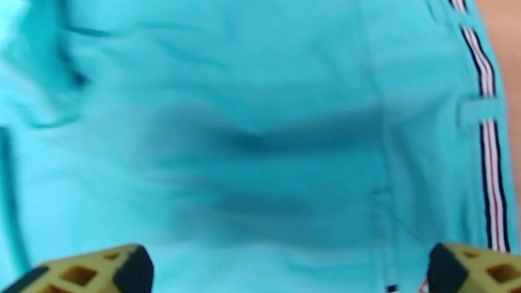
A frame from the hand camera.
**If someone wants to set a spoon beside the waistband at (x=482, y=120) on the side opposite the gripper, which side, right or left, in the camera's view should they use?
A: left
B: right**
B

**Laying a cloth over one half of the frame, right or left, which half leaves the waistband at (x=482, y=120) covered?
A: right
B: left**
A

